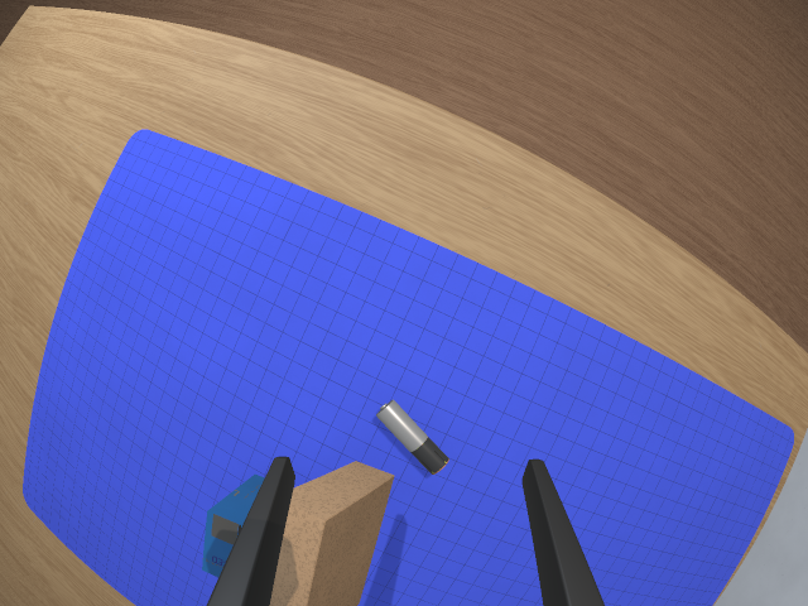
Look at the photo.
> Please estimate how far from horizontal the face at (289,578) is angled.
17 degrees
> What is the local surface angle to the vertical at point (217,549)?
90 degrees
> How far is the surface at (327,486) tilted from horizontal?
90 degrees
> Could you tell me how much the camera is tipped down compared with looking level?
84 degrees
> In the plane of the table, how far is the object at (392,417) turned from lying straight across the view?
48 degrees
